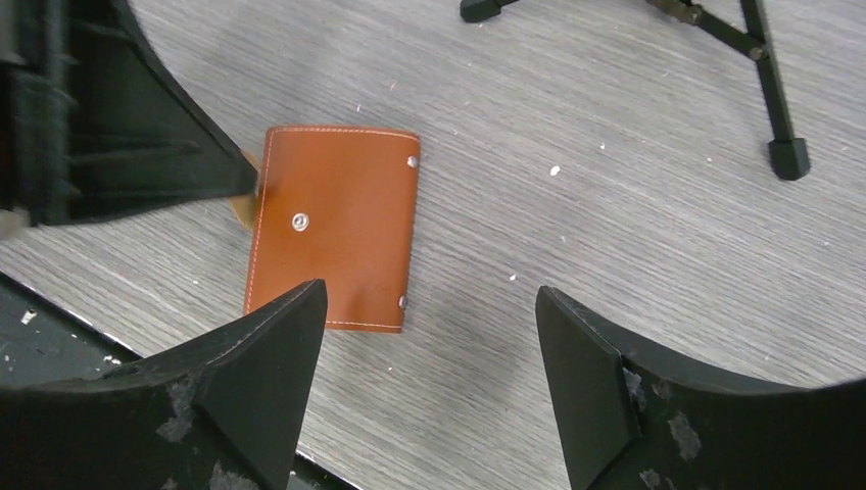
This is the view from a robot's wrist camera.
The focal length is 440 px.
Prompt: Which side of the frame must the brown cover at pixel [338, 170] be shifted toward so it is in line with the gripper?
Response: right

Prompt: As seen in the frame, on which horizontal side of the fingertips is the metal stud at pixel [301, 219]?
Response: left

